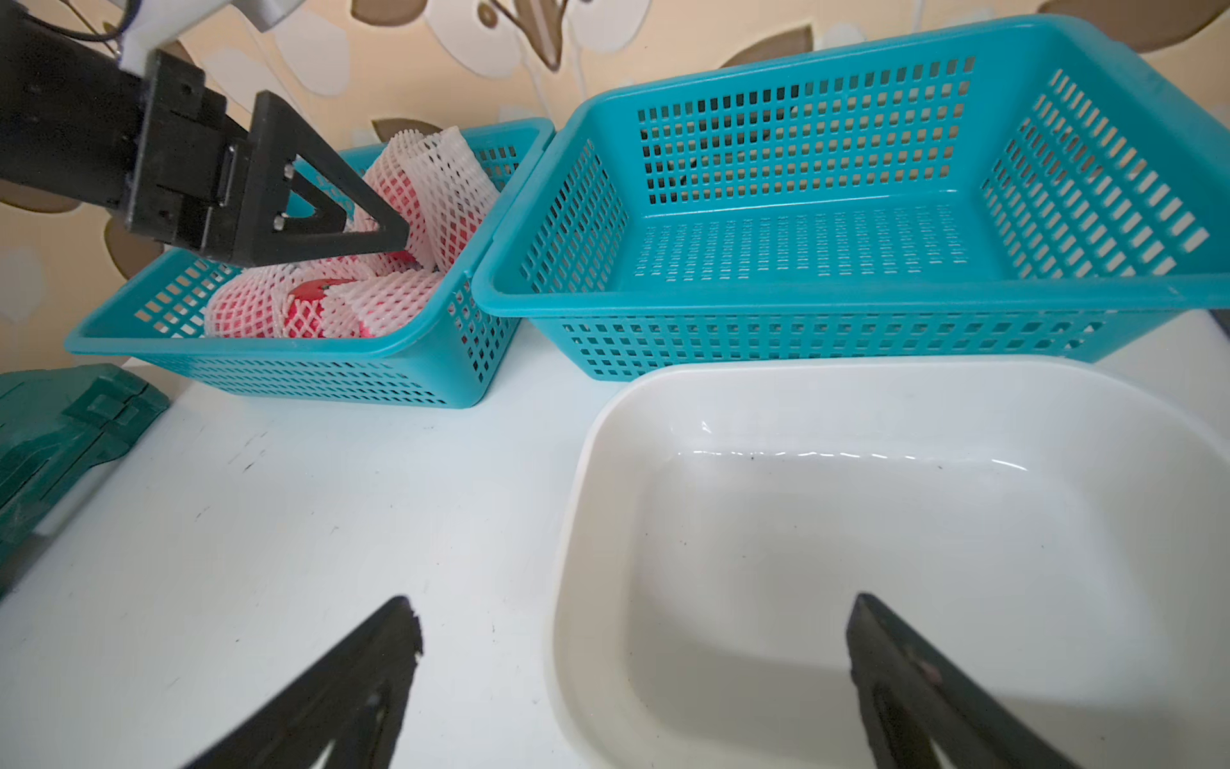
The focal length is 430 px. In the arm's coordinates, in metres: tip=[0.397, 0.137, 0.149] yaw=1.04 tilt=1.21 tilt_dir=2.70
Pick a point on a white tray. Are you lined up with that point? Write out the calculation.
White tray: pixel (1006, 492)
Spot straight below the gripper: (695, 711)
Offset right in the image ~ 0.162 m
Offset up in the image ~ 0.079 m
Image right, in the arm's axes = (cos(yaw), sin(yaw)) = (cos(1.04), sin(1.04)) = (0.506, 0.862)
Image up, in the arm's axes = (-sin(yaw), cos(yaw)) = (-0.862, 0.506)
Move = offset right * image right + offset up * image up = 0.162 * (0.506, 0.862) + 0.079 * (-0.862, 0.506) = (0.014, 0.180) m
Goal = tip + move = (0.397, 0.137) + (0.014, 0.180) = (0.411, 0.317) m
Distance to move = sqrt(0.014**2 + 0.180**2) = 0.181 m
Lined up (within 0.02 m)? 0.181 >= 0.02, so no
